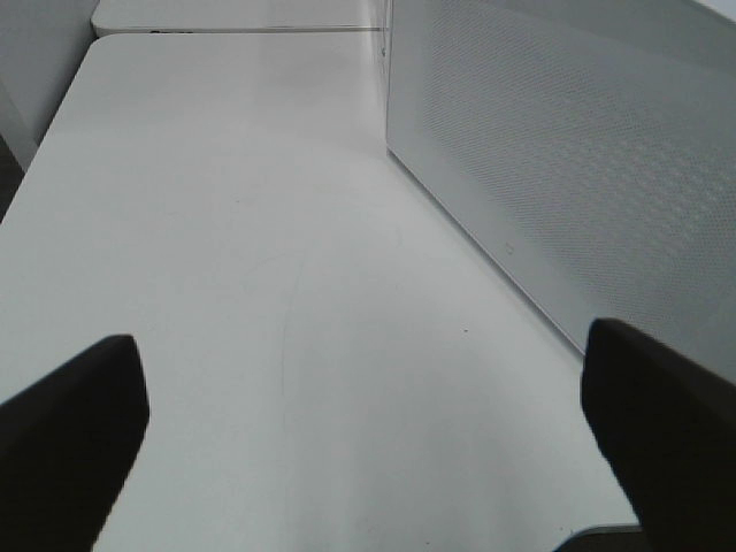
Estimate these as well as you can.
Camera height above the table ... 34.5 cm
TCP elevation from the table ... 23.2 cm
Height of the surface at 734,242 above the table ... 14.9 cm
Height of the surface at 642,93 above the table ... 18.4 cm
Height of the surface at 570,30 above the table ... 19.2 cm
